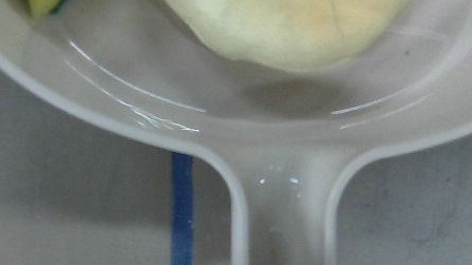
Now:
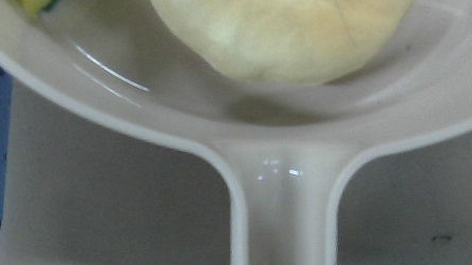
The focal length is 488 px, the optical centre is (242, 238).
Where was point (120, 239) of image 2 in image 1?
hidden
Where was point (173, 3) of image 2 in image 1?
out of view
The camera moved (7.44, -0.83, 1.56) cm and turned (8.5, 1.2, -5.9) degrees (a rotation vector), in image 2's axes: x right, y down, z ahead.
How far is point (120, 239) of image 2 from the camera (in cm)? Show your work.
Same point in image 1: hidden, so can't triangulate
Depth ≈ 20.6 cm
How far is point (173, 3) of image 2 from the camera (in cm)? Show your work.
Same point in image 1: out of view, so can't triangulate
Depth ≈ 16.1 cm
